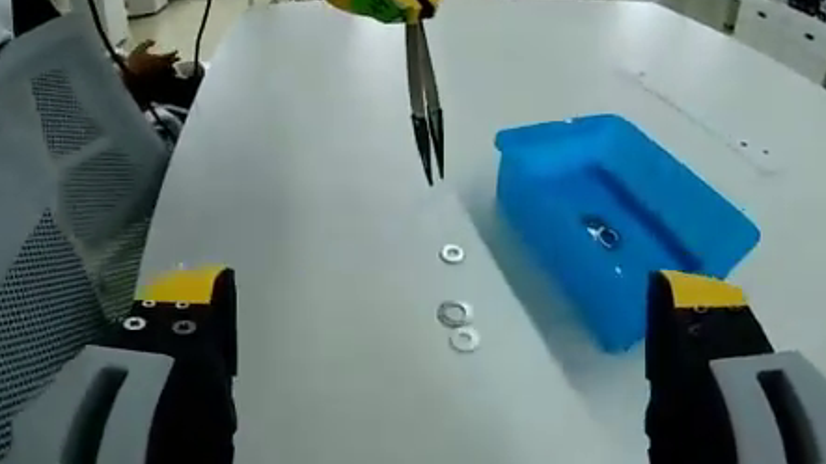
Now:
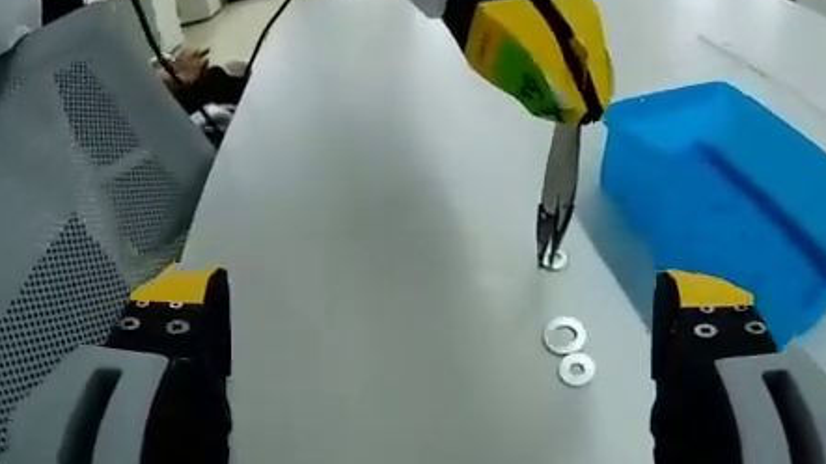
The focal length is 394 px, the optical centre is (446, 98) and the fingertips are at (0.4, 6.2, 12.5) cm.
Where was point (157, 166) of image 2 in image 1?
[117, 162]
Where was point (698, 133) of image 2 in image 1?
[588, 158]
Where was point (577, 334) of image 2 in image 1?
[465, 311]
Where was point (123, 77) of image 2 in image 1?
[91, 83]
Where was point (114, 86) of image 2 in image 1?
[82, 92]
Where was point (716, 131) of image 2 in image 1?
[605, 156]
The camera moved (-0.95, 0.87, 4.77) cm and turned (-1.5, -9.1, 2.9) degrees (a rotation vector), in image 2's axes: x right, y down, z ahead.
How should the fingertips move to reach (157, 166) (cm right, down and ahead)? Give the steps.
Same point in image 1: (117, 162)
Lens distortion: too large to triangulate
Depth by eye ≈ 23.3 cm
Right of the camera ≈ -21.5 cm
Down from the camera ≈ 5.1 cm
Offset = (right, down, depth) - fingertips = (-21.5, 5.1, 23.3) - (0.4, 6.2, 12.5) = (-21.9, -1.1, 10.8) cm
If I closed now, would that point be between the fingertips? no
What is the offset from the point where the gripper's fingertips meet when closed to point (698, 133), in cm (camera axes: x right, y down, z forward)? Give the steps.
Same point in image 1: (588, 158)
Lens distortion: too large to triangulate
Depth by eye ≈ 24.3 cm
Right of the camera ≈ 18.3 cm
Down from the camera ≈ 2.5 cm
Offset = (right, down, depth) - fingertips = (18.3, 2.5, 24.3) - (0.4, 6.2, 12.5) = (17.9, -3.7, 11.8) cm
If I closed now, would that point be between the fingertips? no
